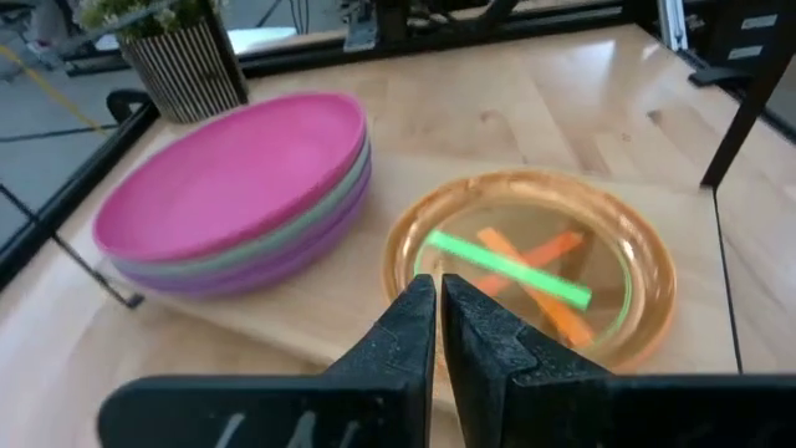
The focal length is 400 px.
The lateral offset of the orange translucent plate at pixel (656, 283) from the gripper fingertips is twelve centimetres to the right.
The estimated depth of the orange translucent plate at pixel (656, 283) from the camera is twenty centimetres.
